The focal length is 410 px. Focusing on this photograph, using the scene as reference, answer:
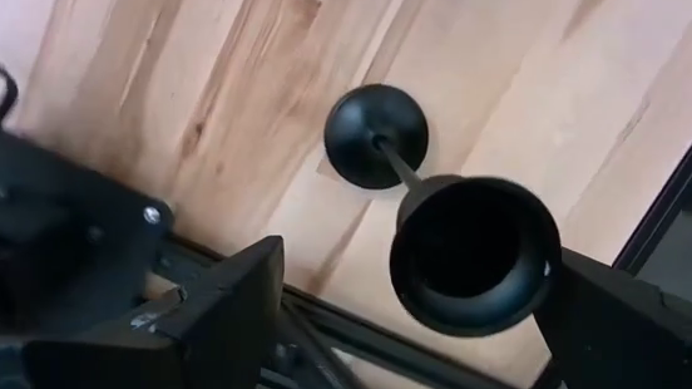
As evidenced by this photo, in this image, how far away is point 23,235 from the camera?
221 millimetres

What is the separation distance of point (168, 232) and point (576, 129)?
0.287 metres

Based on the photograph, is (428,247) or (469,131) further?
(469,131)

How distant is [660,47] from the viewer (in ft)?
0.870

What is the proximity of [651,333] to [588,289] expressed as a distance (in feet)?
0.048

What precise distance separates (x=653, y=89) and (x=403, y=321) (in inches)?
9.74

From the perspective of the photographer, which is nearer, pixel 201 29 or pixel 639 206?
pixel 201 29

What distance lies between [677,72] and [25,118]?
0.440 metres

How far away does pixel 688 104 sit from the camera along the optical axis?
27.6 centimetres

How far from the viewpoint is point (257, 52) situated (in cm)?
26.2

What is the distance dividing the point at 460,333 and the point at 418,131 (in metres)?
0.201

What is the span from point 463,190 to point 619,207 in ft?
0.938

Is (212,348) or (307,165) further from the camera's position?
(307,165)

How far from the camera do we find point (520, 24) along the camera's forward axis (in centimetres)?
26.0

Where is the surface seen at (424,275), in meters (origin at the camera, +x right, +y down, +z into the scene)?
(0.016, 0.016, 0.083)

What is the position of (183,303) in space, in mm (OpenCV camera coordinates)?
(-27, 18, 69)

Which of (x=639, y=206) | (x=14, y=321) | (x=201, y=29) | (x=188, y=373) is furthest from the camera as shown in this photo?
(x=639, y=206)

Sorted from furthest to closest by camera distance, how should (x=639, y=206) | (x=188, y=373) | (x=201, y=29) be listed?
(x=639, y=206), (x=201, y=29), (x=188, y=373)

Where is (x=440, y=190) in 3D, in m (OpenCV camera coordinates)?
(0.018, -0.001, 0.076)

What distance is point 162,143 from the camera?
27.5 centimetres

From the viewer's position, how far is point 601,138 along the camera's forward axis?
11.05 inches

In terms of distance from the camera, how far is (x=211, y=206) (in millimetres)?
287

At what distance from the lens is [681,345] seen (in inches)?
2.21
